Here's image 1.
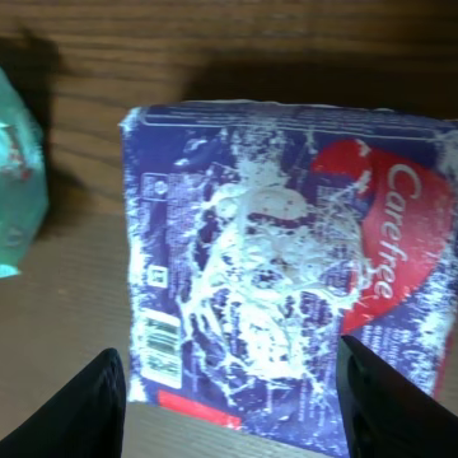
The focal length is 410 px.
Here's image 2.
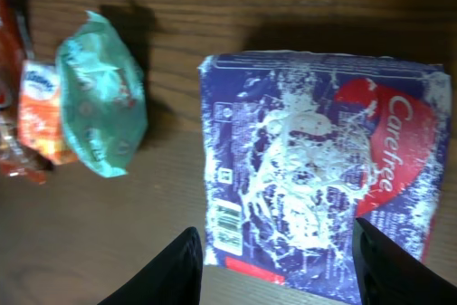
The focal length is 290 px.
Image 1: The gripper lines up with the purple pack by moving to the right.
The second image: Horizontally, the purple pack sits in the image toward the right.
